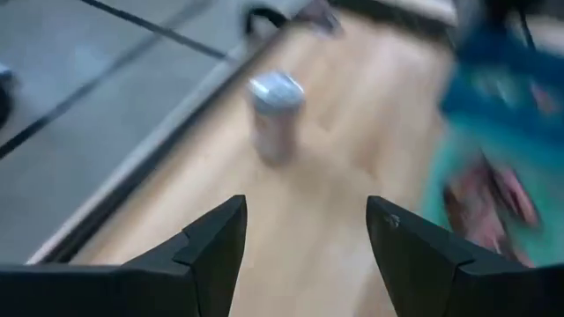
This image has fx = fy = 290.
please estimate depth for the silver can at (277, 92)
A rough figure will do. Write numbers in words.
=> Thirty-three centimetres
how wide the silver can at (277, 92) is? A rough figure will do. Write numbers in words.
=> Five centimetres
